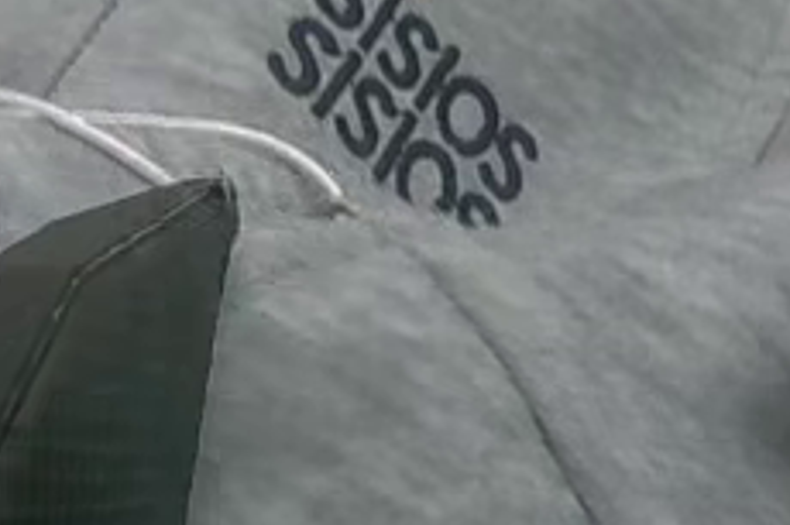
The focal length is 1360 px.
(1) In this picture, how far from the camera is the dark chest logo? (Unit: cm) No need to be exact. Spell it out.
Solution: sixteen centimetres
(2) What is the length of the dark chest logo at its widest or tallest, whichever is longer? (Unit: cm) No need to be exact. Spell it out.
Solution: three centimetres
